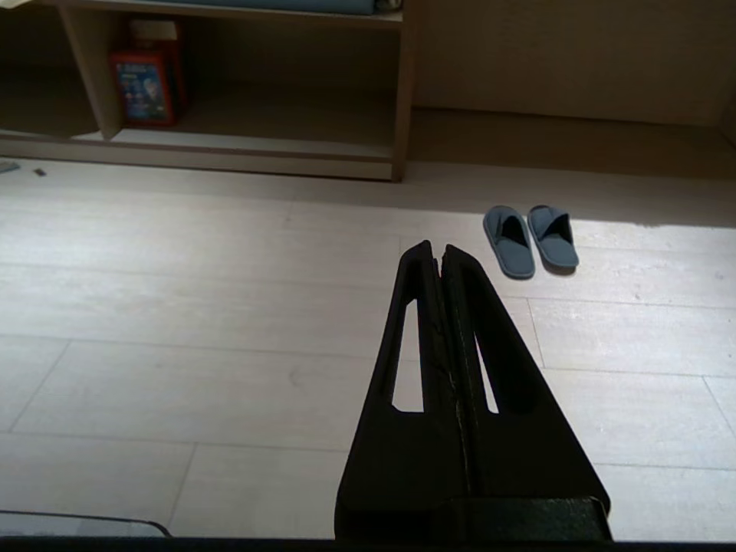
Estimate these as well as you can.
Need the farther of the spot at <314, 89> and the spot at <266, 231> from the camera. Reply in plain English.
Between the spot at <314, 89> and the spot at <266, 231>, the greater distance from the camera belongs to the spot at <314, 89>.
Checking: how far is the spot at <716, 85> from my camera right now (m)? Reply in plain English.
The camera is separated from the spot at <716, 85> by 1.65 m.
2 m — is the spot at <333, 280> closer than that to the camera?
Yep
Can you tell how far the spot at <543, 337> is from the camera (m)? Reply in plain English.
The spot at <543, 337> sits 0.99 m from the camera.
